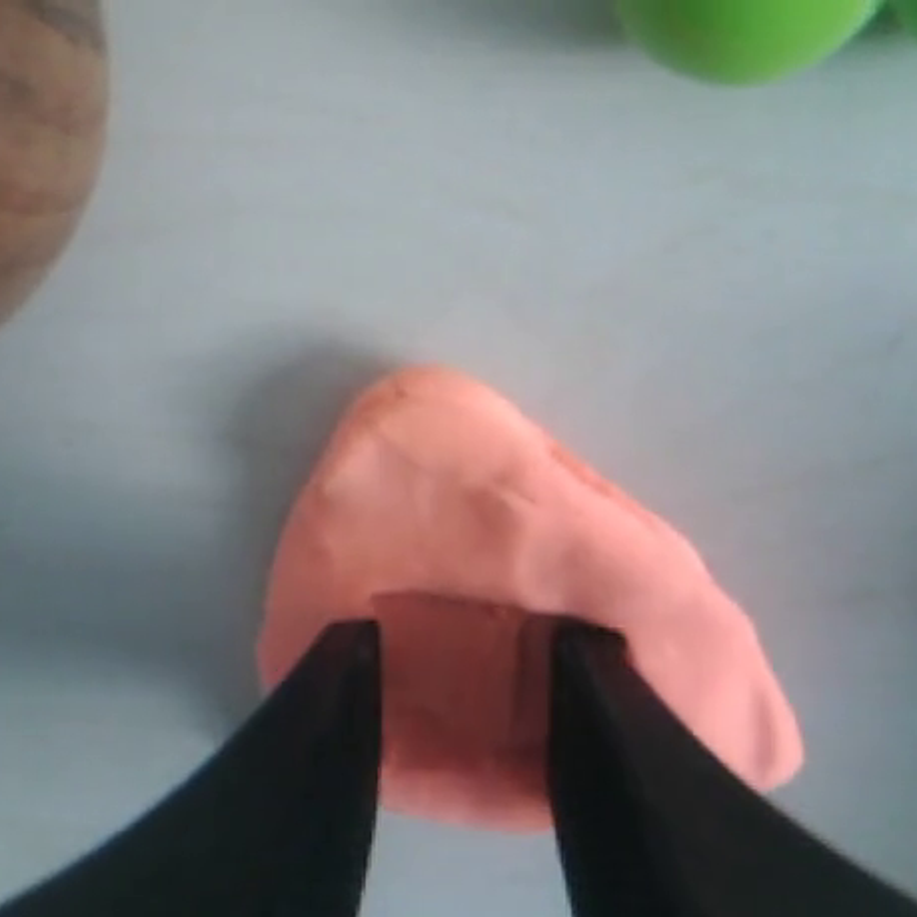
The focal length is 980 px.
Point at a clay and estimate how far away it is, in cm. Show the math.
Pixel: (444, 520)
Edges: (402, 812), (637, 506)
Apparent size = sqrt((637 - 402)^2 + (812 - 506)^2) = 386 px
Physical size ≈ 4.8 cm
Depth = focal length * physical size / apparent size = 980 * 4.8 / 386 = 12.2 cm
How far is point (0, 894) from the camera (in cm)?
14.8
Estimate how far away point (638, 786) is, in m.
0.081
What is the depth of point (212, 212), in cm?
12.3
